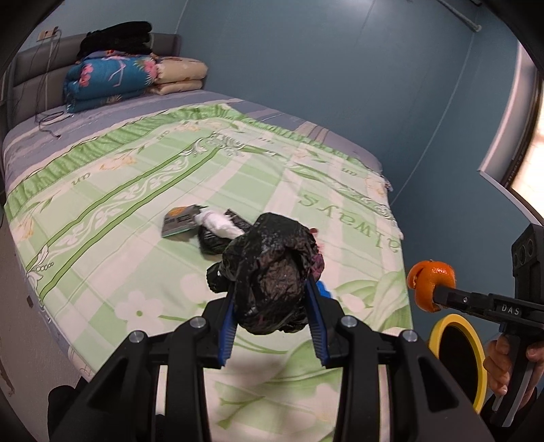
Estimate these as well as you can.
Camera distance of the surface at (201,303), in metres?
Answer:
Approx. 0.274 m.
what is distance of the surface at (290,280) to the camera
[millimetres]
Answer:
Approx. 92 mm.
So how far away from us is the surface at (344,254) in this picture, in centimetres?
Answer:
Approx. 44.7 cm.
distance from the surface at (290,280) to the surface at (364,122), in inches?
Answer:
Approx. 68.0 in.
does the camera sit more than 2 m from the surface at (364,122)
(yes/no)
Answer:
No.
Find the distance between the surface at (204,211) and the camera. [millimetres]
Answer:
Approx. 354 mm.
